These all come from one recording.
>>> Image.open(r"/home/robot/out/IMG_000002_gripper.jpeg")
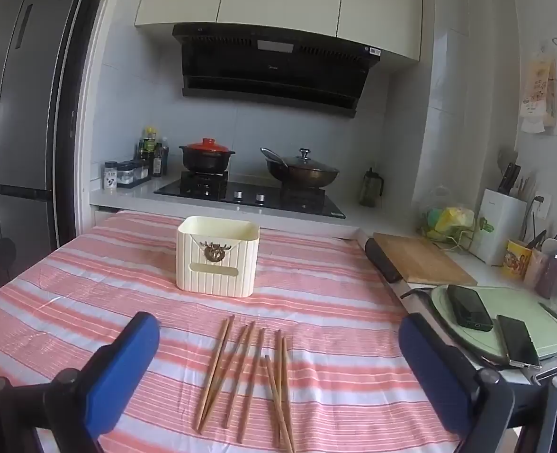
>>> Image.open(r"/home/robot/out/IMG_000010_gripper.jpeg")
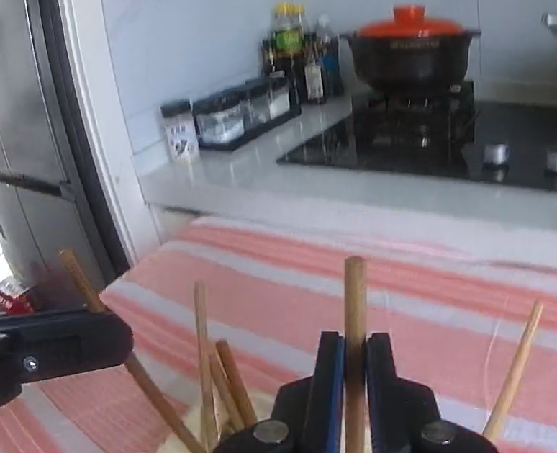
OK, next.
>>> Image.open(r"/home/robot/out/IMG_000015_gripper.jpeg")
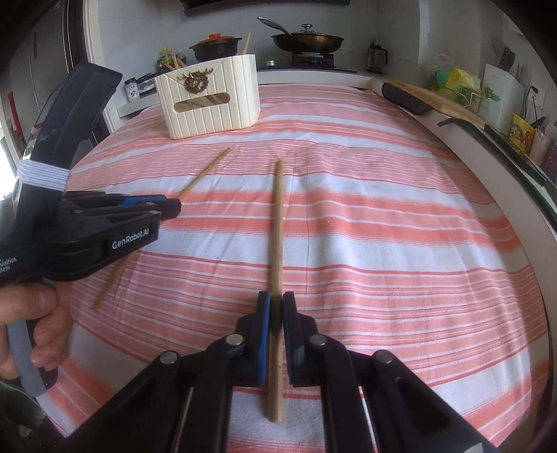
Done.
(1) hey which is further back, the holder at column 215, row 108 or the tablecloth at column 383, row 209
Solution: holder
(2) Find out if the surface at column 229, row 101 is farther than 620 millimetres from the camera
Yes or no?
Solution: No.
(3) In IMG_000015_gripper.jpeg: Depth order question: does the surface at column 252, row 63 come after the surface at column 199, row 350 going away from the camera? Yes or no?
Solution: Yes.
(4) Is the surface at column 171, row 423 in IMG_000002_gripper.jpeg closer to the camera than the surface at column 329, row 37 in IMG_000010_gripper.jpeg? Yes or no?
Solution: Yes.
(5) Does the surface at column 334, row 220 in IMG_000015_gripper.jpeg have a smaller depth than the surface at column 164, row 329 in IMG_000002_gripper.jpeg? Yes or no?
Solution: Yes.
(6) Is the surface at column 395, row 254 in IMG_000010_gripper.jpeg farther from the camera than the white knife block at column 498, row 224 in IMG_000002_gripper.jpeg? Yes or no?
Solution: No.
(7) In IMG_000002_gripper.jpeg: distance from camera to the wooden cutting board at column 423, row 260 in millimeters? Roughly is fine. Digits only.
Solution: 707
